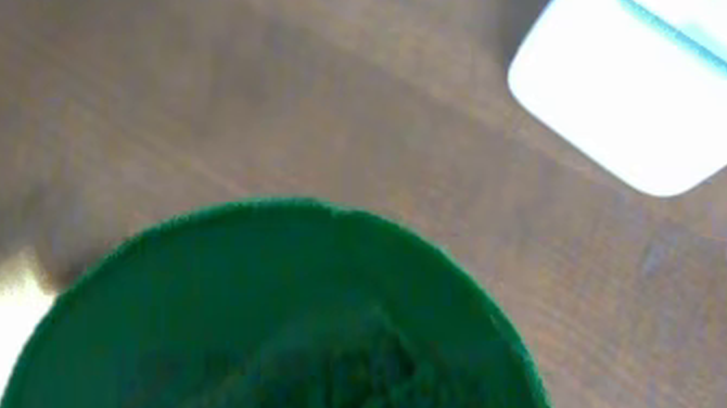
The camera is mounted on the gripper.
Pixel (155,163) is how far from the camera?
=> 31.8 cm
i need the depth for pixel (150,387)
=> 7.7 cm
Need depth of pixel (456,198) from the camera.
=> 32.6 cm
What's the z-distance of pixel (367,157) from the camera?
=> 32.8 cm
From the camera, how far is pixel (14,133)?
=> 31.6 cm
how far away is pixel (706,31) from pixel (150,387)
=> 26.3 cm
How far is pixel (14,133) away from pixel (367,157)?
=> 16.8 cm
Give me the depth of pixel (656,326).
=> 31.9 cm
